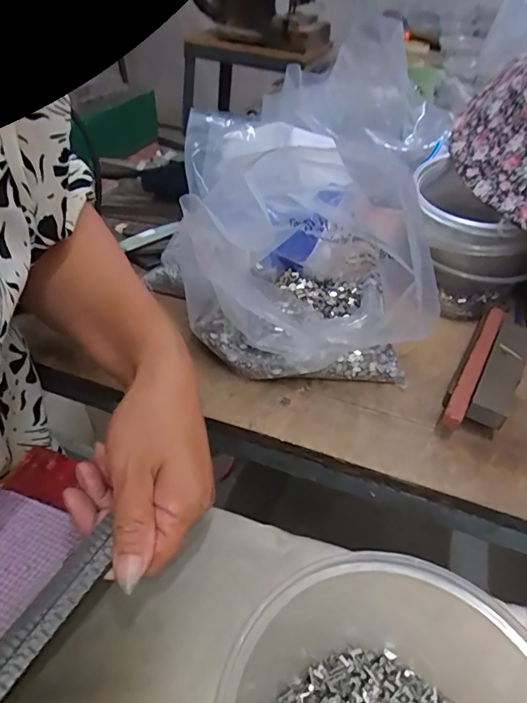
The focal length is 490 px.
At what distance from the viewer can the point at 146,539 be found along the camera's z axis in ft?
0.793

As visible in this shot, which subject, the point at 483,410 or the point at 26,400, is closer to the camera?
the point at 483,410

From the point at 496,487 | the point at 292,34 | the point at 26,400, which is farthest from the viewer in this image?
the point at 292,34

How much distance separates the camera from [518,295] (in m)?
0.446

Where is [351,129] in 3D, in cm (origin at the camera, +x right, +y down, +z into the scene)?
(7.7, -19.6, 42.9)

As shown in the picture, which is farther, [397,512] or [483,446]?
[397,512]

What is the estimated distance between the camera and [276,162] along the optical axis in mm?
412

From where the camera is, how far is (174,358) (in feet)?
0.902

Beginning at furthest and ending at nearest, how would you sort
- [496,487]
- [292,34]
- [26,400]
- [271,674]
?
[292,34], [26,400], [496,487], [271,674]

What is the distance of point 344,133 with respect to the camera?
16.68 inches

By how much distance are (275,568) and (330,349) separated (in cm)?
15.9

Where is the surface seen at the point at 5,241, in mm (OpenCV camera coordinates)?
(-137, -58, 257)

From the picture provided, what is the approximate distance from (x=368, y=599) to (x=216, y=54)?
1.580 meters

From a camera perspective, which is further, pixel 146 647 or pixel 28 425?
pixel 28 425

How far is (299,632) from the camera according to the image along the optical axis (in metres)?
0.263

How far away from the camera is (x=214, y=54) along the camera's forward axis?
1.457m

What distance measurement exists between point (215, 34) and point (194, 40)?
68 millimetres

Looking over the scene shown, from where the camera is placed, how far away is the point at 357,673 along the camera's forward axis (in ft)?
0.804

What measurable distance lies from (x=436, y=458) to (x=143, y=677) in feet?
0.708

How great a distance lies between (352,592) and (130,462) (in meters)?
0.140

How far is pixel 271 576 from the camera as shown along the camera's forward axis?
0.284 meters

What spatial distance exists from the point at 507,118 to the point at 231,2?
136.1 centimetres

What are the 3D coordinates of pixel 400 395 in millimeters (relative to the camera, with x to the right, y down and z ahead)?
(104, 33, 371)
